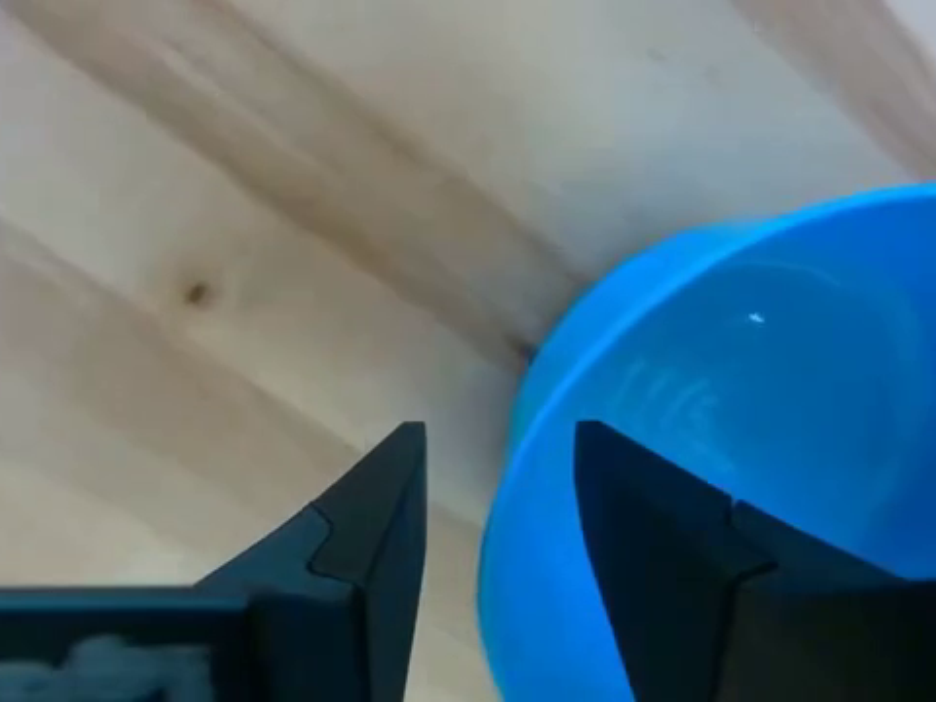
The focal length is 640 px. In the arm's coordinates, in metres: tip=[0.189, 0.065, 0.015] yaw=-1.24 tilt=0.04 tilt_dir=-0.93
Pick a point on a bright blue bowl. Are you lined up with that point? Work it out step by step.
Bright blue bowl: pixel (829, 350)
Going straight down, the gripper lands at: (502, 398)
Error right in the picture ~ 0.069 m
Error up in the picture ~ 0.009 m
Picture right, in the arm's axes = (cos(yaw), sin(yaw)) = (cos(-1.24), sin(-1.24)) = (0.325, -0.946)
Picture up, in the arm's axes = (-sin(yaw), cos(yaw)) = (0.946, 0.325)
Move = error right * picture right + error up * picture up = 0.069 * (0.325, -0.946) + 0.009 * (0.946, 0.325) = (0.031, -0.062) m
New position = tip + move = (0.189, 0.065) + (0.031, -0.062) = (0.220, 0.003) m
Length of the move = sqrt(0.031**2 + (-0.062)**2) = 0.069 m
Lined up (within 0.02 m)? 0.069 >= 0.02, so no
